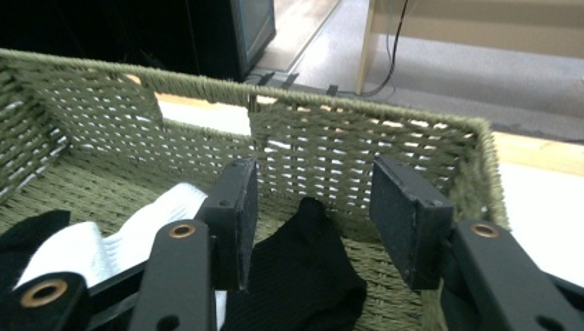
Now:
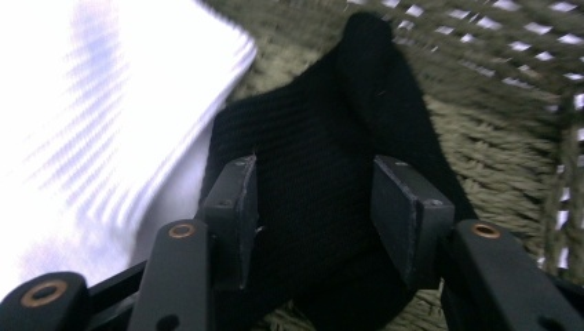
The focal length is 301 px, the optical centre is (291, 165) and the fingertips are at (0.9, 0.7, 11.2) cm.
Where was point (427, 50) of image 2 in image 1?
[346, 213]
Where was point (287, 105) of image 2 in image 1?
[268, 247]
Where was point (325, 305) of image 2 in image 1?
out of view
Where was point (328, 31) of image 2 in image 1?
[289, 210]
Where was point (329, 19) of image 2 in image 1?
[290, 204]
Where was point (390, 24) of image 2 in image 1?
[322, 202]
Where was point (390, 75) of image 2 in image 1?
[324, 230]
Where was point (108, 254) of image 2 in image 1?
out of view
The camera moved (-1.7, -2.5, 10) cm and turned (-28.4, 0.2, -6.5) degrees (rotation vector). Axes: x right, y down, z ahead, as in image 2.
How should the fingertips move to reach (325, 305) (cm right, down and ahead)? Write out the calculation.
Match in image 1: out of view, so can't triangulate
Estimated depth ~ 9.6 cm
Right of the camera = (x - centre x) * depth / focal length = (325 - 291) * 9.6 / 301 = 1.1 cm
Down from the camera = (y - centre y) * depth / focal length = (305 - 165) * 9.6 / 301 = 4.5 cm
From the fingertips = (right, down, depth) - fingertips = (1.1, 4.5, 9.6) - (0.9, 0.7, 11.2) = (0.2, 3.8, -1.6) cm
Between the fingers? no
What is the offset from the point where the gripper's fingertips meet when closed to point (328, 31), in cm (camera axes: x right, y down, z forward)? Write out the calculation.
Match in image 1: (289, 210)
Lens distortion: small
Without the rotation = (289, 210) rotated by (28.4, -0.2, 6.5) degrees = (291, 56)
Disparity in x = 291 - 328 = -37 px
Pixels from centre = 291 - 291 = 0 px
Depth = (focal length * move right - pixels from centre * move ahead) / disparity = (301 * (-1.7) - 0 * 10) / (-37) = (-511.7 - 0) / (-37) = -511.7 / (-37) = 13.8 cm
Right of the camera = (x - centre x) * depth / focal length = (328 - 291) * 13.8 / 301 = 1.7 cm
Down from the camera = (y - centre y) * depth / focal length = (31 - 165) * 13.8 / 301 = -6.1 cm
From the fingertips = (right, down, depth) - fingertips = (1.7, -6.1, 13.8) - (0.9, 0.7, 11.2) = (0.8, -6.8, 2.6) cm
Between the fingers? no
